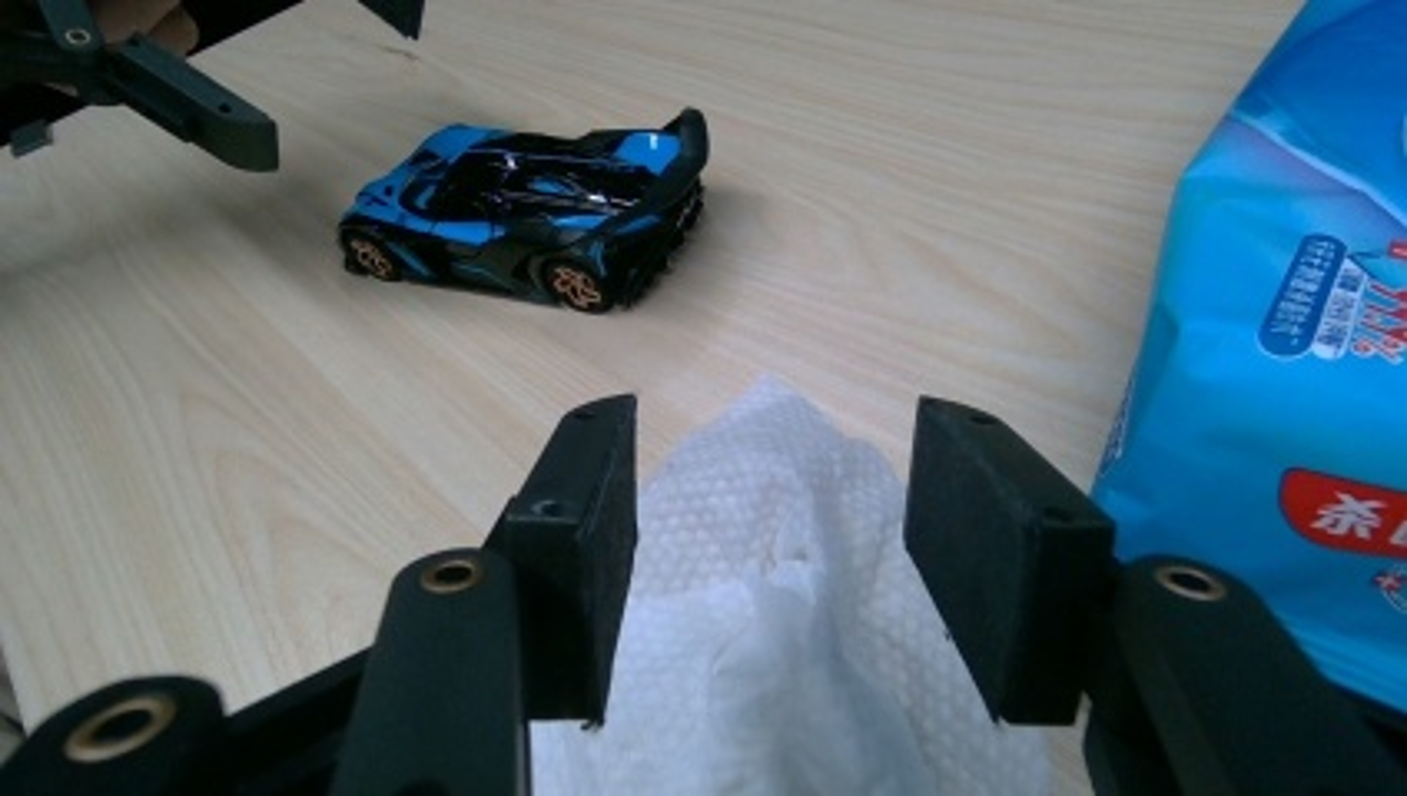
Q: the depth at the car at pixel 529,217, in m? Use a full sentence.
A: From the viewpoint of this photo, the car at pixel 529,217 is 0.229 metres away.
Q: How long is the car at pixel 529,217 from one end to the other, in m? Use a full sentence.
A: The overall length of the car at pixel 529,217 works out to 0.130 metres.
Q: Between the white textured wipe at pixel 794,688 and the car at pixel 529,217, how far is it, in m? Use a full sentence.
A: The 3D distance between the car at pixel 529,217 and the white textured wipe at pixel 794,688 comes to 0.162 metres.
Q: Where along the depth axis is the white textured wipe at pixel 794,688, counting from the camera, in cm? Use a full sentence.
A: The white textured wipe at pixel 794,688 is at a depth of 13.7 centimetres.
